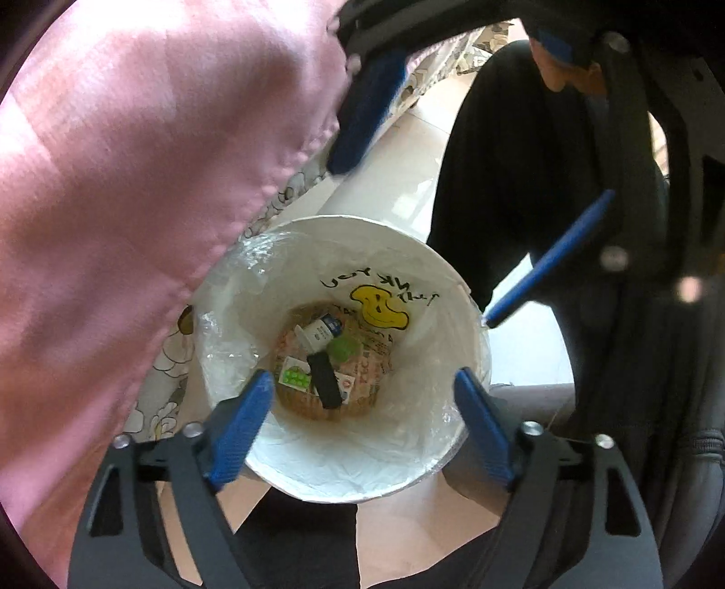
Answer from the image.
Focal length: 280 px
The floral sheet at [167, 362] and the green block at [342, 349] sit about 0.314 m from each other.
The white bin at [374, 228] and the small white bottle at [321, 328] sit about 0.238 m from each other.
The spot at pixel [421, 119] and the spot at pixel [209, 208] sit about 0.944 m from each other.
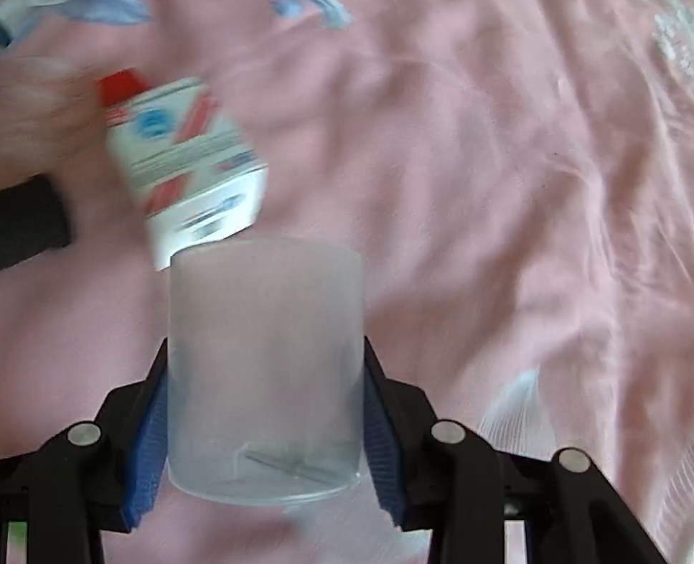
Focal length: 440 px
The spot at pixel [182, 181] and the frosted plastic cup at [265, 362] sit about 0.081 m from each other.
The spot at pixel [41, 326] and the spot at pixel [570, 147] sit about 0.289 m from each other.
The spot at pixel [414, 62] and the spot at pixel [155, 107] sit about 0.146 m from each other.
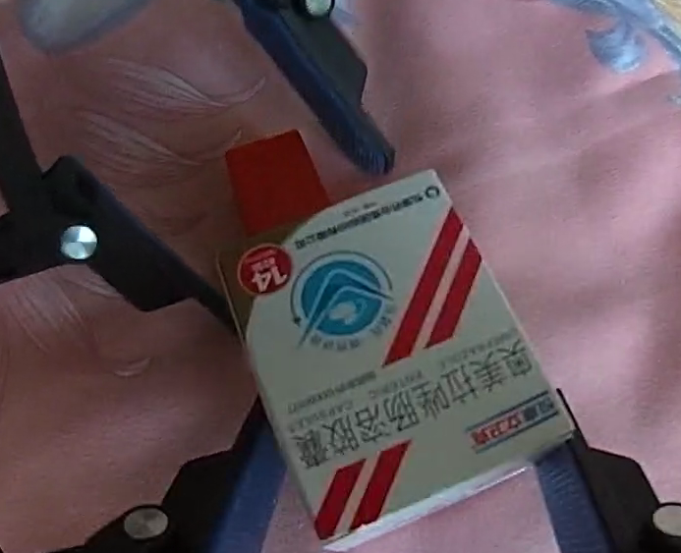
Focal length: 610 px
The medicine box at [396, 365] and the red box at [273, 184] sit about 0.064 m from each other.
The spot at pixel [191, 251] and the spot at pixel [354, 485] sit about 0.089 m from each other.
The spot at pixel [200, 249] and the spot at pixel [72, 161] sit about 0.050 m from each other.
